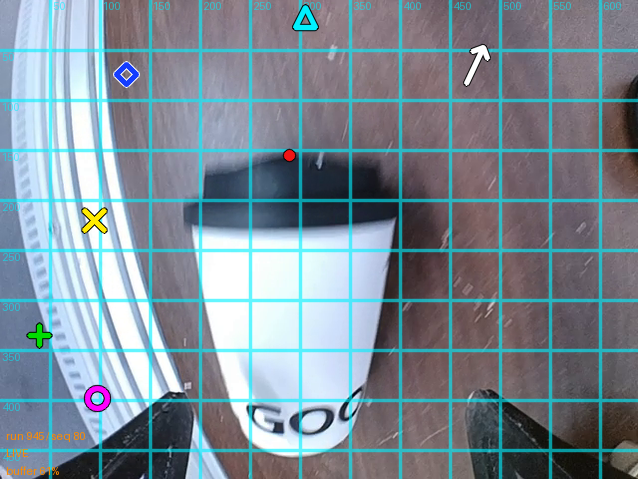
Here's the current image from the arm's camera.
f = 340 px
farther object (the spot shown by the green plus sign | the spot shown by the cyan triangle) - The spot shown by the green plus sign.
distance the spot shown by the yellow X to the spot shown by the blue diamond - 105 millimetres.
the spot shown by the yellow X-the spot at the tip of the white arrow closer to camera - The spot at the tip of the white arrow.
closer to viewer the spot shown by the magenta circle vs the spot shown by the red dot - The spot shown by the red dot.
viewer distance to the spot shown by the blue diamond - 191 millimetres.
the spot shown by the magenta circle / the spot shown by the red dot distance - 244 millimetres.
